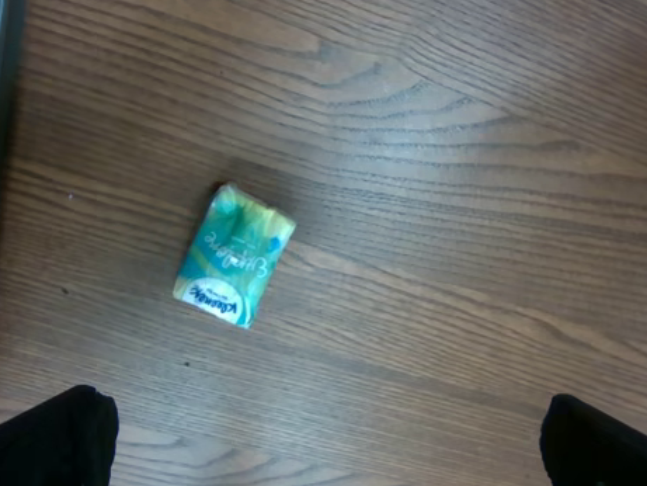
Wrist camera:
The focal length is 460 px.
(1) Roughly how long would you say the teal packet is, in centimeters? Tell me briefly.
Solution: Somewhere around 7.2 centimeters.
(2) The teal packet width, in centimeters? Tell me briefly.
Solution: 4.9 centimeters or so.
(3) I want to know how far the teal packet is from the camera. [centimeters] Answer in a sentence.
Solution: It's about 26.3 centimeters away.
